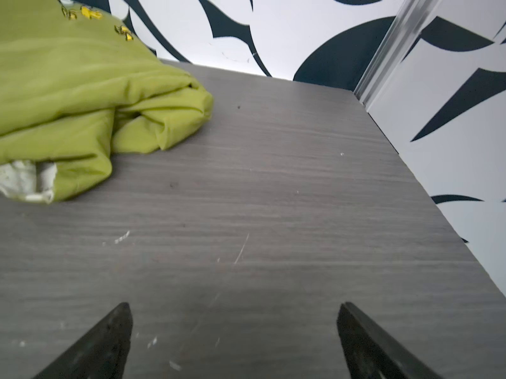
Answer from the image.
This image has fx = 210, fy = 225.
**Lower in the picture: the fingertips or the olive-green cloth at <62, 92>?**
The fingertips.

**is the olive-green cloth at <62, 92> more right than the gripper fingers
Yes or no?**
No.

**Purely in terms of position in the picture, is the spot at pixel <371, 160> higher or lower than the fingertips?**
Higher.

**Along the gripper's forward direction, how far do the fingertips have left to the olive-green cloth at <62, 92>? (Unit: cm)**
Approx. 13 centimeters.

